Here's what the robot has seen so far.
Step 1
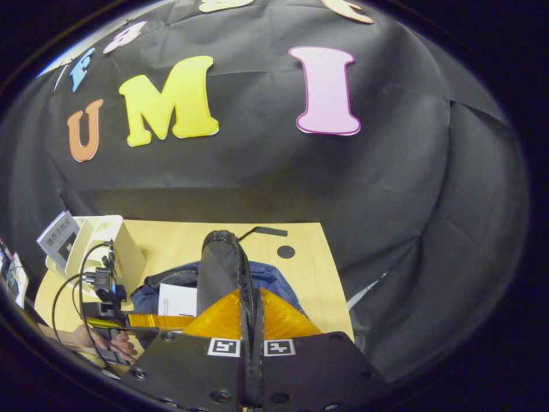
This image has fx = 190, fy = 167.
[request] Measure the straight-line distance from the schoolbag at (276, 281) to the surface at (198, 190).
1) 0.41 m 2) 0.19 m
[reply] 1
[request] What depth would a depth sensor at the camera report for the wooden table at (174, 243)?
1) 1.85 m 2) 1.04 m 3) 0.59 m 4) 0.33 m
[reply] 3
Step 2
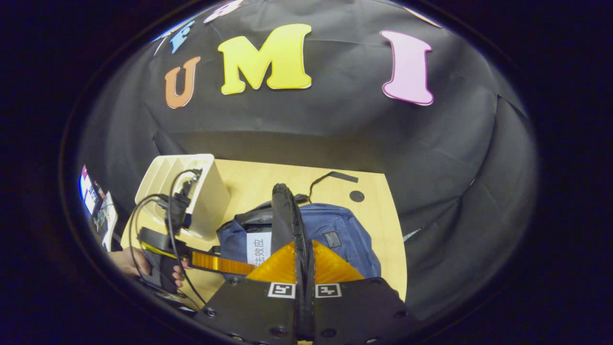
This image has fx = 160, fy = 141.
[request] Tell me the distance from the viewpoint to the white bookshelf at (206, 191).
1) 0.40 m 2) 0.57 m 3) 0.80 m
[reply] 1
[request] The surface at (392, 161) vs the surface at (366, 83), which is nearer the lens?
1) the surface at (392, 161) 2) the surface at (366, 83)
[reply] 2
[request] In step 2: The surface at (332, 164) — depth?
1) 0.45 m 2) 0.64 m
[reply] 2
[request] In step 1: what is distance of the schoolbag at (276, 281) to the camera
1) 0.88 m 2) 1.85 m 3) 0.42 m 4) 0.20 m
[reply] 3
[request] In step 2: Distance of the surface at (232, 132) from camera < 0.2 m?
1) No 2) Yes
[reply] 1
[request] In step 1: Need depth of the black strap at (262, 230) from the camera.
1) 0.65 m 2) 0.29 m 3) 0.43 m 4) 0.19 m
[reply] 1
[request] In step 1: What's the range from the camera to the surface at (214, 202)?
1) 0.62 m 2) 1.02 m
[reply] 1
